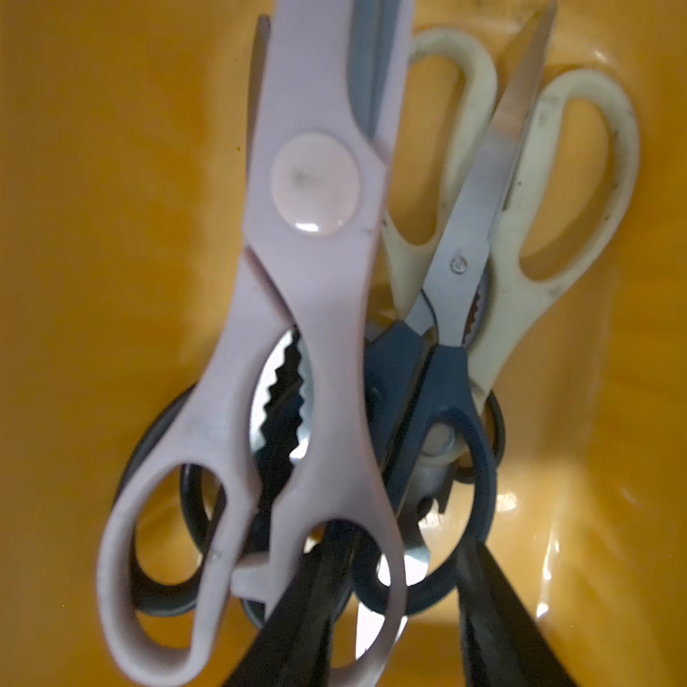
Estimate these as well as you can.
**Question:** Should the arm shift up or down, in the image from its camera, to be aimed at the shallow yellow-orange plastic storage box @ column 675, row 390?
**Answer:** Up.

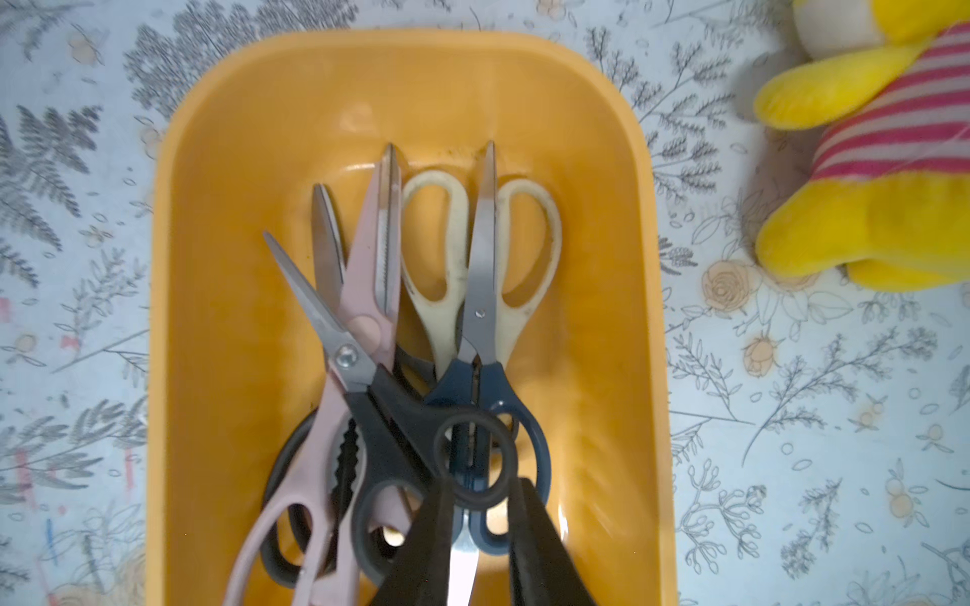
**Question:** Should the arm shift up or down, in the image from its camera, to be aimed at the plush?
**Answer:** Up.

